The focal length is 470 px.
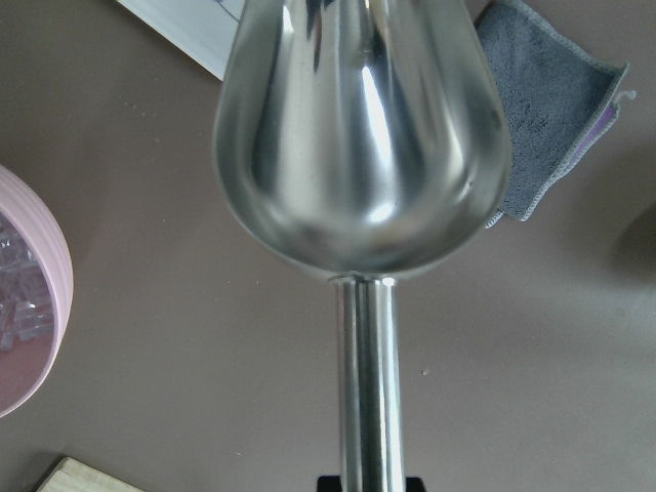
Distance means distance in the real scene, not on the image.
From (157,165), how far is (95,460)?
300 mm

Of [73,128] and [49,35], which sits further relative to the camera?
[73,128]

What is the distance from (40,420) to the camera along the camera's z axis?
1.408ft

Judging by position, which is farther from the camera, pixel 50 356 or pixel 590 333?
pixel 590 333

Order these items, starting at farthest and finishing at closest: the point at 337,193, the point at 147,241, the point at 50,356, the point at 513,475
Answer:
the point at 513,475 → the point at 147,241 → the point at 50,356 → the point at 337,193

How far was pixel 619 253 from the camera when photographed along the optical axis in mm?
410

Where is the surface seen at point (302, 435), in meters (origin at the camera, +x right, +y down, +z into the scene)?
(-0.026, 0.185, 0.459)

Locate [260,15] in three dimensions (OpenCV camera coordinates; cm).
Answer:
(-2.1, -7.1, 14.7)

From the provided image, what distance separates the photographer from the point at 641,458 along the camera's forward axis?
511mm

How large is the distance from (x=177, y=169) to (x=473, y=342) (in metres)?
0.295

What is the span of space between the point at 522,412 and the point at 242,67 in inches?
17.66

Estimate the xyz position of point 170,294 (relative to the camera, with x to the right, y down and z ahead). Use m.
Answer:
(-0.131, 0.041, 0.390)

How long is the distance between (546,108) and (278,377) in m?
0.315

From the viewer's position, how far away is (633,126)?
1.204ft

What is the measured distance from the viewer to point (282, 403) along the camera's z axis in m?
0.442

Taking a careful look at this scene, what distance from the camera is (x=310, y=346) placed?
0.421 metres

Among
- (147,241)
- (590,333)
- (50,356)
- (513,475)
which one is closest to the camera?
(50,356)

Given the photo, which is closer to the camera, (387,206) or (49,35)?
(387,206)

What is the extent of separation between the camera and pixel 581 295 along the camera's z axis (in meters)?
0.423

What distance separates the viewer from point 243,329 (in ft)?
1.341

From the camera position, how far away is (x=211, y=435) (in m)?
0.450

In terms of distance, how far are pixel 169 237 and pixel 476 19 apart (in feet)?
0.906

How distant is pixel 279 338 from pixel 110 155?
20.0 cm
